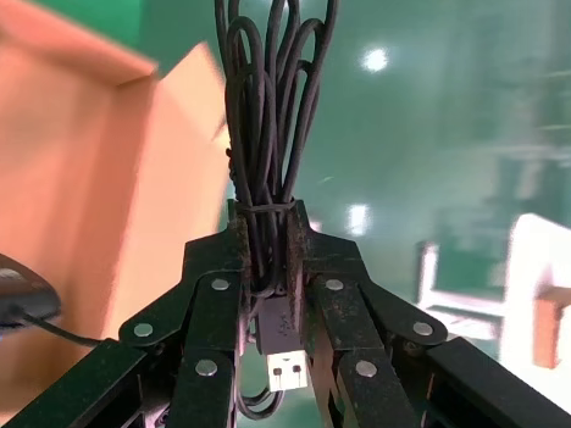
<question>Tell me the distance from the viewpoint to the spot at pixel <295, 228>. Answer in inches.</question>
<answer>about 5.5 inches</answer>
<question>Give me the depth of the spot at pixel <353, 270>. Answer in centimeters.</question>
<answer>about 12.3 centimeters</answer>
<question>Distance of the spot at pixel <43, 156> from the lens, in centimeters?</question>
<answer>about 36.0 centimeters</answer>
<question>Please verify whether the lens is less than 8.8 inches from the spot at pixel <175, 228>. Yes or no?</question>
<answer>no</answer>
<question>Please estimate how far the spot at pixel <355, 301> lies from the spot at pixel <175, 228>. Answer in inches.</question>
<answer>about 14.3 inches</answer>
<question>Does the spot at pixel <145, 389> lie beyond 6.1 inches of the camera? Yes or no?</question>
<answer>no</answer>
